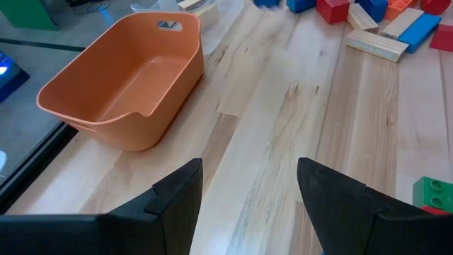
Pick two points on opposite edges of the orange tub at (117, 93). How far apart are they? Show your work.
Real size ≈ 15.5 cm
Edges: (91, 44), (181, 104)
Apparent size = √((181 − 91)² + (104 − 44)²) = 108 px
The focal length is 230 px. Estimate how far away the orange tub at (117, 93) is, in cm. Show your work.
Depth = focal length × real size / apparent size = 230 × 15.5 / 108 = 33.0 cm
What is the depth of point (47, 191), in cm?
28.2
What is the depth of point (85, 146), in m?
0.316
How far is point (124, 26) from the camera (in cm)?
35.0
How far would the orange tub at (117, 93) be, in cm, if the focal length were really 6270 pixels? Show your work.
Depth = focal length × real size / apparent size = 6270 × 15.5 / 108 = 899.9 cm
